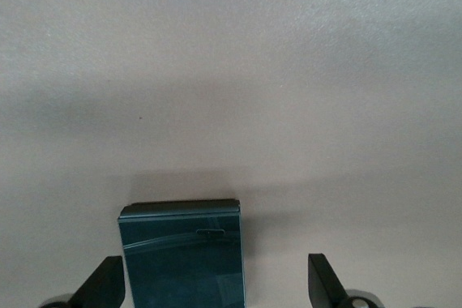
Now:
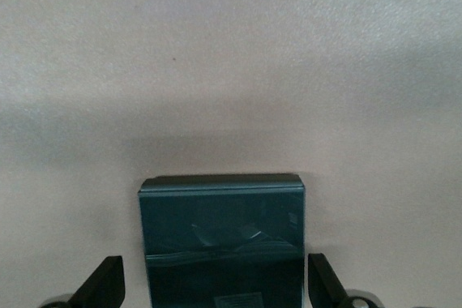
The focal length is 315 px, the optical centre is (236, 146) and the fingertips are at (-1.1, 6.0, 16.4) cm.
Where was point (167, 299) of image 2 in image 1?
[144, 293]
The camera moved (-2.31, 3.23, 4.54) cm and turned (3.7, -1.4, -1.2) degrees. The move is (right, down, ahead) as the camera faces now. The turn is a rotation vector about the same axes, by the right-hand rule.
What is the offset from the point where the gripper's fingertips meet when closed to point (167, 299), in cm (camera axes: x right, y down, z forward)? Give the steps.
Same point in image 1: (144, 293)
Lens distortion: small
Without the rotation = (144, 293) rotated by (-3.7, 1.4, 1.2) degrees = (146, 315)
Parallax in x = 146 - 167 = -21 px
Pixels from centre = 146 - 236 = -90 px
Depth = (focal length * move right - pixels from centre * move ahead) / parallax = (315 * (-2.31) - (-90) * 4.54) / (-21) = (-727.65 - (-408.6)) / (-21) = -319.05 / (-21) = 15.2 cm
Right of the camera = (x - centre x) * depth / focal length = (167 - 236) * 15.2 / 315 = -3.3 cm
Down from the camera = (y - centre y) * depth / focal length = (299 - 146) * 15.2 / 315 = 7.4 cm
From the fingertips = (right, down, depth) - fingertips = (-3.3, 7.4, 15.2) - (-1.1, 6.0, 16.4) = (-2.2, 1.4, -1.2) cm
Between the fingers? maybe
